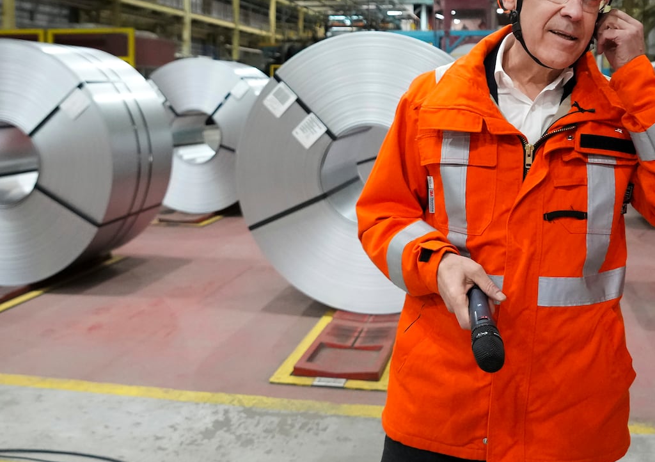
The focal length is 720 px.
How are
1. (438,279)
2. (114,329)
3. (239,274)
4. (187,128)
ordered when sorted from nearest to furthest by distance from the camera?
(438,279) < (114,329) < (239,274) < (187,128)

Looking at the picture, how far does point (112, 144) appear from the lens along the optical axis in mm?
4359

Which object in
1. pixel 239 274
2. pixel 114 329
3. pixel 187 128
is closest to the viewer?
pixel 114 329

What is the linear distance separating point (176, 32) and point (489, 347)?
20.7m

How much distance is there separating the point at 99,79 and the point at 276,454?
2870mm

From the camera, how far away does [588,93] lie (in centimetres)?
135

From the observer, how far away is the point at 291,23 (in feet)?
92.6

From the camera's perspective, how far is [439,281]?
1.25 metres

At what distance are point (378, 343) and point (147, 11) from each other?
53.0ft

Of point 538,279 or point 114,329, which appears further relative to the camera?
point 114,329

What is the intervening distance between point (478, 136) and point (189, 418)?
2.02 meters

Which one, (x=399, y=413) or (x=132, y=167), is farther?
(x=132, y=167)

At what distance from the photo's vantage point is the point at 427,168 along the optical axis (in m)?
1.40

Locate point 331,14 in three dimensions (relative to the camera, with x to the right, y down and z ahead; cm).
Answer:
(10, -522, 1713)

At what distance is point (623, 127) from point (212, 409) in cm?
216

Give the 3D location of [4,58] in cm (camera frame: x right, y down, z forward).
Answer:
(-195, -105, 450)

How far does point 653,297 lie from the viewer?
4.30 m

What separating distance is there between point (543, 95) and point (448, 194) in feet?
0.98

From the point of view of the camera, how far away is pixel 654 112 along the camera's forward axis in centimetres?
127

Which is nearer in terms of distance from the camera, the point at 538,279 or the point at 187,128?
the point at 538,279

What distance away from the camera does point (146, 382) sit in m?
3.27

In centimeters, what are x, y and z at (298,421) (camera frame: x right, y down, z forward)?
(-11, 74, 287)

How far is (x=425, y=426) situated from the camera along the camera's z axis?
1.35m
